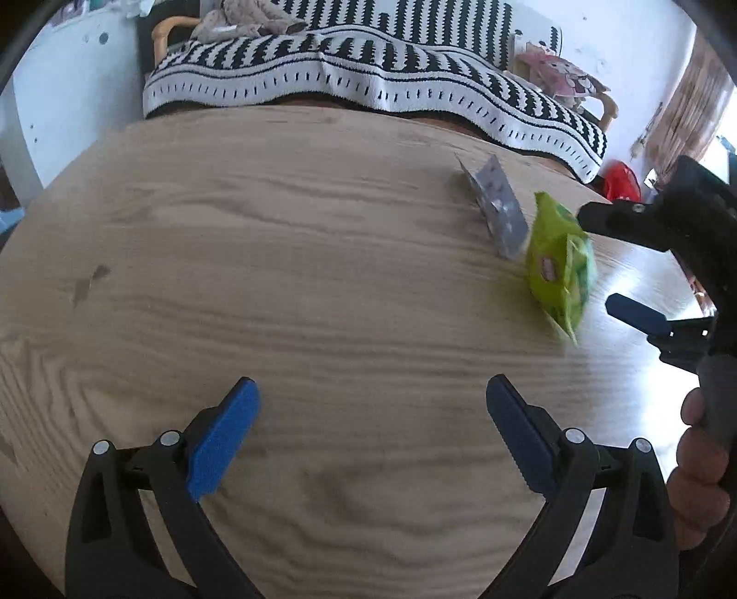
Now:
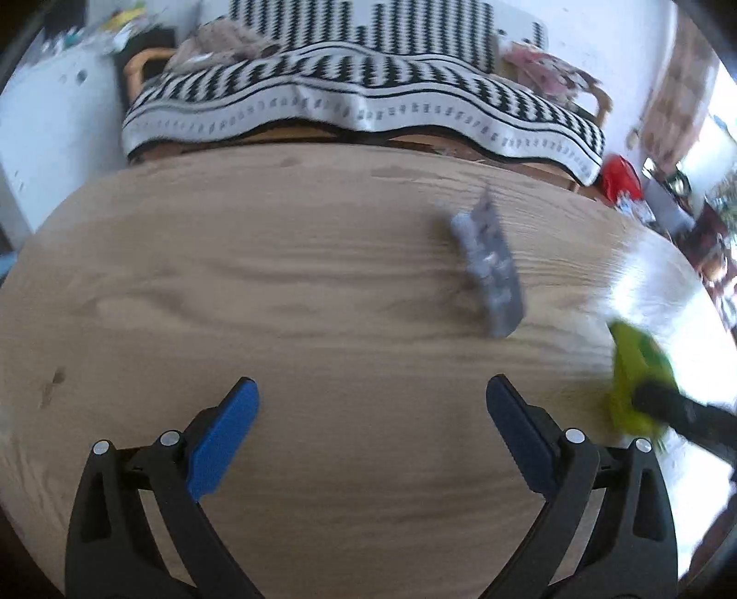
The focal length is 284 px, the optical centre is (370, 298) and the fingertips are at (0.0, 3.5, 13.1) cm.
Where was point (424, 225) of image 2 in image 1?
[439, 182]
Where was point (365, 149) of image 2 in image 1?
[388, 118]
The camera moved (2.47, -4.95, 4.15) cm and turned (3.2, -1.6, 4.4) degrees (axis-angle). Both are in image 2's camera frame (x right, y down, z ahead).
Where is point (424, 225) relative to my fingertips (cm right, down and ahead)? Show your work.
Match in image 1: (439, 182)
Lens distortion: too large to triangulate
Estimated depth ≈ 19.9 cm
Right of the camera ≈ 4.0 cm
Down from the camera ≈ -5.4 cm
From the fingertips = (right, down, depth) − fingertips = (4.0, -5.4, 19.9) − (0.0, 3.5, 13.1) = (4.0, -8.9, 6.8) cm
Between the fingers? no
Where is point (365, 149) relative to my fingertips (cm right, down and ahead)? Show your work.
Match in image 1: (388, 118)
Lens distortion: too large to triangulate
Estimated depth ≈ 26.7 cm
Right of the camera ≈ -0.5 cm
Down from the camera ≈ -15.6 cm
From the fingertips = (right, down, depth) − fingertips = (-0.5, -15.6, 26.7) − (0.0, 3.5, 13.1) = (-0.5, -19.1, 13.6) cm
Between the fingers? no
